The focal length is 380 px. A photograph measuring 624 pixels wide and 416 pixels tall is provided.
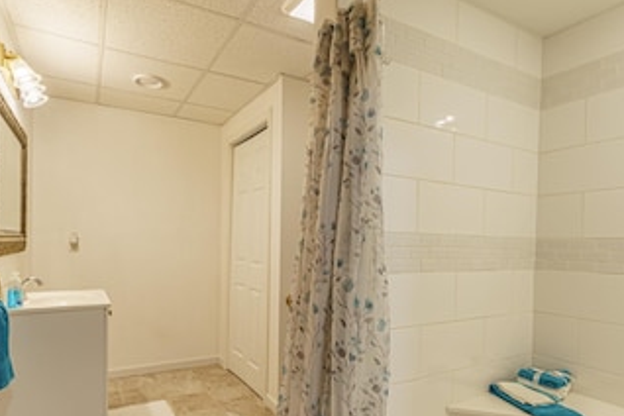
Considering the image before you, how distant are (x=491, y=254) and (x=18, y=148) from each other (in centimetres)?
247

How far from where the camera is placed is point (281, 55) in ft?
7.46

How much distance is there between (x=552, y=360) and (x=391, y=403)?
3.16 ft

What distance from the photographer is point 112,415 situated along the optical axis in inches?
87.2

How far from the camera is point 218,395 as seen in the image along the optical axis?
101 inches

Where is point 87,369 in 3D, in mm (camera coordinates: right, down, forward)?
(-1120, 813, 1704)

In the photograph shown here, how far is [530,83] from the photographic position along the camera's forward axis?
1983mm

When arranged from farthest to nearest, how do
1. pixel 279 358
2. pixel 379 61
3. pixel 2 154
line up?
pixel 279 358, pixel 2 154, pixel 379 61

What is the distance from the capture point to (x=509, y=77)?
188 centimetres

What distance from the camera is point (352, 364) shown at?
3.16 ft

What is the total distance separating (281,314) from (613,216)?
5.69ft

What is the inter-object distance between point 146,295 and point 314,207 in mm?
2423

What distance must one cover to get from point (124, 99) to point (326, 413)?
266 centimetres

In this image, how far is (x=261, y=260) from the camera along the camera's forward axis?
2686 mm

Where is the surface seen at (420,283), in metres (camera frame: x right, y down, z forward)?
(0.39, 0.31, 1.45)

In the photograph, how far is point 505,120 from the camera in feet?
6.07

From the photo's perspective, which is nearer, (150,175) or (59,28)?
(59,28)

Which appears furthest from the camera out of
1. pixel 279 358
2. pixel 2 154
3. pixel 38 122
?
pixel 38 122

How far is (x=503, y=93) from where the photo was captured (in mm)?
1855

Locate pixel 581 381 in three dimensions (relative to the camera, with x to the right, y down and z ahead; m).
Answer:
(1.19, 0.80, 1.71)

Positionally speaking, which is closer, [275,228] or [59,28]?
[59,28]

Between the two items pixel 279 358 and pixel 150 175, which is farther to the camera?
pixel 150 175

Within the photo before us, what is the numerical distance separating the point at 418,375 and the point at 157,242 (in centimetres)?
240
